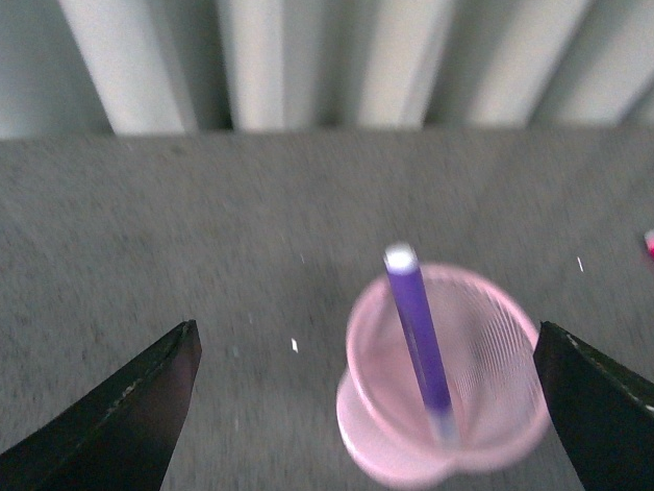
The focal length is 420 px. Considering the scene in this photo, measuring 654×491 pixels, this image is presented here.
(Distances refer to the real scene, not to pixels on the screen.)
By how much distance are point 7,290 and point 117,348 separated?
0.312ft

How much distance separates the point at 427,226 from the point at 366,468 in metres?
0.20

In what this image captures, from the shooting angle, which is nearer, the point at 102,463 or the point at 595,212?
the point at 102,463

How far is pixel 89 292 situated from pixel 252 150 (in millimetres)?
193

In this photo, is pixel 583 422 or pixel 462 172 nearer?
pixel 583 422

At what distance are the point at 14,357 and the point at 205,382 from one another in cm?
12.1

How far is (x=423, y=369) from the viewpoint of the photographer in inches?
7.77

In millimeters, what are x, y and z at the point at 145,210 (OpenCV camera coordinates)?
(-150, -29, 343)

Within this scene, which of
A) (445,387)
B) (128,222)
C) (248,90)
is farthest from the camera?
(248,90)

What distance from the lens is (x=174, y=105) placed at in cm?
37.9

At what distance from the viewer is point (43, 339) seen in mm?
264

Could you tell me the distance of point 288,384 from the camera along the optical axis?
0.26 m

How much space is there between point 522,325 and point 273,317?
0.16 m

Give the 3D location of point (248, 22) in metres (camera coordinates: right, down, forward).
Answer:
(-0.063, -0.177, 0.330)

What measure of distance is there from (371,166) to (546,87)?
0.22 metres

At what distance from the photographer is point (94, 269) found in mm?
302

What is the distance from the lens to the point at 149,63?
0.34 metres

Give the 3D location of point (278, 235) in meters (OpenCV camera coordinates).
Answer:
(-0.039, -0.008, 0.338)

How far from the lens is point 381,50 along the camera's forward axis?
0.39m

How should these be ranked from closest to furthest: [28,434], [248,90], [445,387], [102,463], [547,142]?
[102,463] → [445,387] → [28,434] → [248,90] → [547,142]

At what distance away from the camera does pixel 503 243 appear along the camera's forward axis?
1.163 feet

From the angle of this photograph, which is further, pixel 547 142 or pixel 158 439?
pixel 547 142

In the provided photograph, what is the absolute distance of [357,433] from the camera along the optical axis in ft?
0.76
